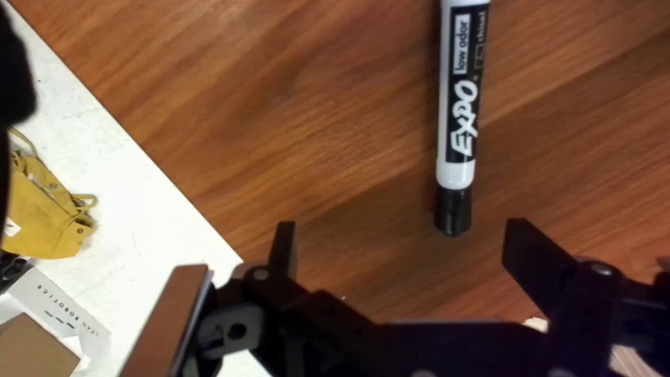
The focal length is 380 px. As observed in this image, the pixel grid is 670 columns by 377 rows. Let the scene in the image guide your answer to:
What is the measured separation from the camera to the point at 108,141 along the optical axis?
0.997m

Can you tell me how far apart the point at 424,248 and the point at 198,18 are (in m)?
0.160

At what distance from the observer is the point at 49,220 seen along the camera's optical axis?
40.74 inches

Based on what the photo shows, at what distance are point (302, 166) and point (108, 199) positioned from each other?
1.075m

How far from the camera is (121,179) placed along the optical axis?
1.045 meters

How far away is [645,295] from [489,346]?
0.201 feet

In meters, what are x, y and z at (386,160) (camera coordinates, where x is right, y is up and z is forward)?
(0.025, 0.014, 0.192)

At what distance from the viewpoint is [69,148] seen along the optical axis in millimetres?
1009

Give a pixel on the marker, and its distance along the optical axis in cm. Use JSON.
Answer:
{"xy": [462, 117], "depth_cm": 16.0}

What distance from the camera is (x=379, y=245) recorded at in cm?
21.5

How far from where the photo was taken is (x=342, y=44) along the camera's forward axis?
6.61 inches

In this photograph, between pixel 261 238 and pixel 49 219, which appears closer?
pixel 261 238

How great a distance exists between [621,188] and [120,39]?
251mm

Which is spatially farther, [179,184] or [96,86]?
[179,184]

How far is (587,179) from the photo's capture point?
0.195 metres

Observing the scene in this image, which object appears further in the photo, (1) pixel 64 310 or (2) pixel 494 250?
(1) pixel 64 310

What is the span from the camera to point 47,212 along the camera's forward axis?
3.379 ft

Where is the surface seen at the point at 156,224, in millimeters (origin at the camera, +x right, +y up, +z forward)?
(-515, -101, 1105)
